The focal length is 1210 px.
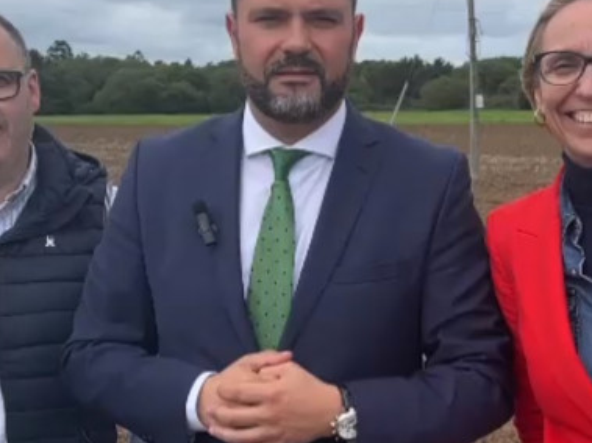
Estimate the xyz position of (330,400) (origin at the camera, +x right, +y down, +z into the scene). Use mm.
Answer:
(71, 368, 2497)

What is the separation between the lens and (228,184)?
2.79 metres

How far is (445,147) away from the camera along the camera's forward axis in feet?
9.62

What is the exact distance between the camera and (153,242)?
2779 mm

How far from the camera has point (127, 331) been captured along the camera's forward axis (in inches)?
109

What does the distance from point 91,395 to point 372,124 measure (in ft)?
2.96

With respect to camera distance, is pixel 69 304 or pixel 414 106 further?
pixel 414 106

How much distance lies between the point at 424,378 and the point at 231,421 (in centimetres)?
44

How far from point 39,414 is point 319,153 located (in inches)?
38.7

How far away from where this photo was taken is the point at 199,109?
6444 centimetres

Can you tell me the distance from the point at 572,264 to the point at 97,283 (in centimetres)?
107

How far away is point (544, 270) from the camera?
101 inches

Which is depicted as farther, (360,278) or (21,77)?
(21,77)

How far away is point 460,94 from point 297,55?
221ft

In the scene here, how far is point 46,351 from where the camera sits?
120 inches

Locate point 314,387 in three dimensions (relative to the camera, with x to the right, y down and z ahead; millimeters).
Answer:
(39, 340, 2485)

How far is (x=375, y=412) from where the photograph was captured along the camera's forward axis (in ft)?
8.23

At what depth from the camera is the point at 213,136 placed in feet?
9.48

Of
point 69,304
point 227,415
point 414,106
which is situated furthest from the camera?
point 414,106

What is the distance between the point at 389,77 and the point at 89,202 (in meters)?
53.5

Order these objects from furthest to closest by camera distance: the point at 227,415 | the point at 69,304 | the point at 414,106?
the point at 414,106 > the point at 69,304 > the point at 227,415

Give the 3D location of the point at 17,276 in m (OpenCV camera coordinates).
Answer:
(-0.70, 0.14, 3.06)
